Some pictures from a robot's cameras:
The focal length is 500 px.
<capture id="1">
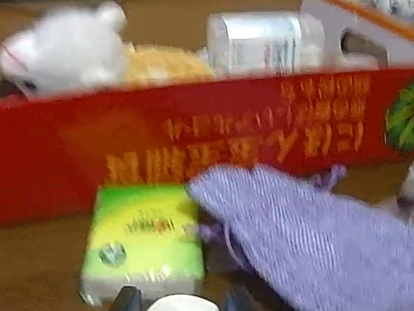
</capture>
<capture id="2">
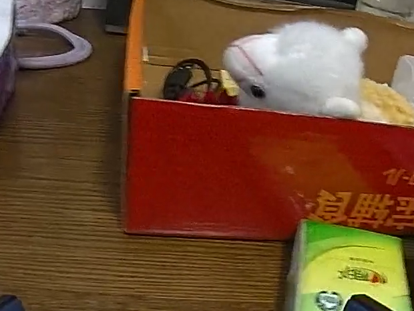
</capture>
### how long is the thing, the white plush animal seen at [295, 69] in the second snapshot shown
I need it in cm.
About 6.4 cm, I think.

